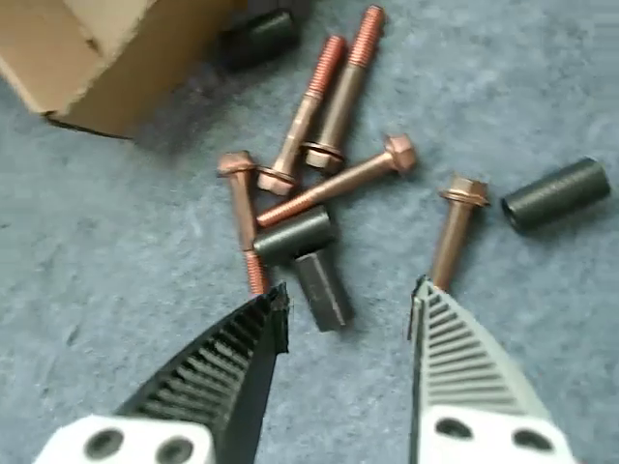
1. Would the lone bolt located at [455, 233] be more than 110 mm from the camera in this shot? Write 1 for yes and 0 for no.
1
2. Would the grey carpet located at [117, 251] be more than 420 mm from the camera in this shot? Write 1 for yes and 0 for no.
0
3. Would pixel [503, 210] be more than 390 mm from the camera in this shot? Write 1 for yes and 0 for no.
0
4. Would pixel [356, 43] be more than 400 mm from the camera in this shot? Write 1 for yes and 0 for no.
0
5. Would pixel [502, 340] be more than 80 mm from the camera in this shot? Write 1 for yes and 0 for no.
1
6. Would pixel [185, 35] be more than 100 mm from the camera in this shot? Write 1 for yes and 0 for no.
1
